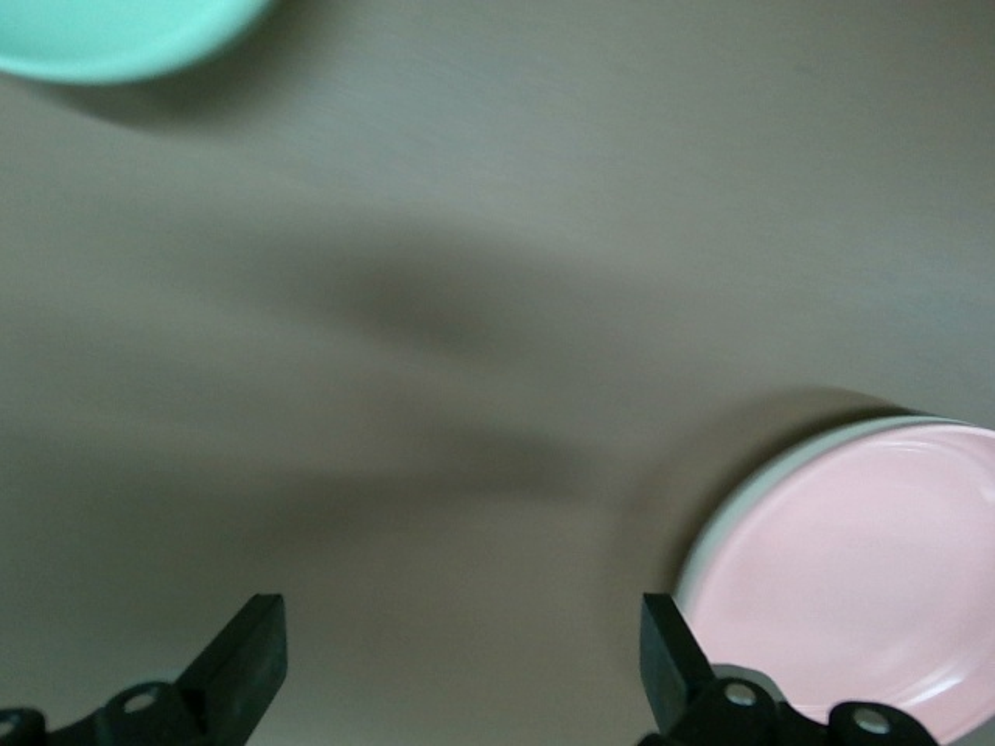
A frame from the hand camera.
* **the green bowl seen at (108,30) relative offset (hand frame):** 11.5 cm to the left, 17.0 cm up, 4.0 cm forward.
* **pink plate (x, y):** (863,583)
